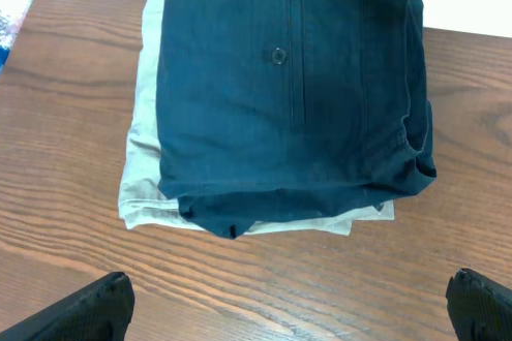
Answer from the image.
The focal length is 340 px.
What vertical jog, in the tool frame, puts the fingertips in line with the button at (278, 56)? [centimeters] up: 3.2 centimeters
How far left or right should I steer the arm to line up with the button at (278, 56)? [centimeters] left: 1.1 centimeters
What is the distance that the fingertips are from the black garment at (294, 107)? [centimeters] 21.6 centimeters
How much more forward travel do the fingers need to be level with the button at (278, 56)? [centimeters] 24.2 centimeters
